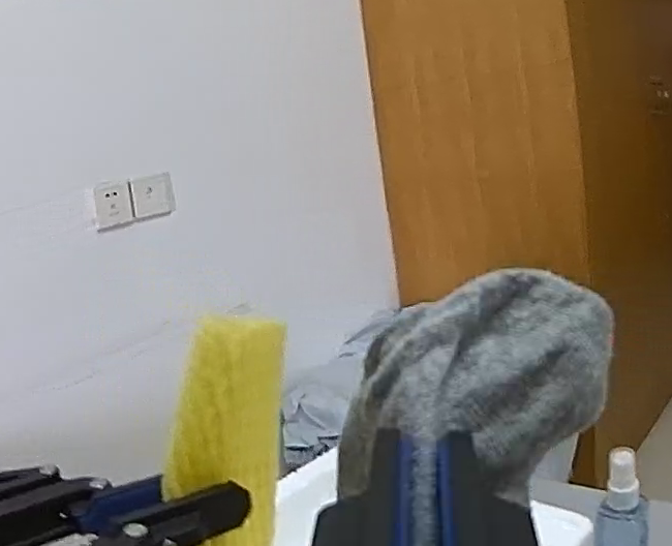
How far off is the grey sock at pixel (x=493, y=367) from pixel (x=425, y=100)?

1.55 meters

How far off is pixel (x=62, y=458) from pixel (x=283, y=397)?

0.56 meters

How far off is pixel (x=579, y=330) from pixel (x=246, y=226)?

1.33 meters

How far off is pixel (x=293, y=66) from pixel (x=335, y=142)?

0.23 meters

How far from the camera would you say the grey sock at pixel (x=493, y=367) is?

0.13 meters

Depth reading at pixel (x=62, y=458)?

1.13 meters

What's the depth to pixel (x=335, y=142)?

1.61 meters

Guess how far pixel (x=425, y=100) is from the lens.

1.59 meters

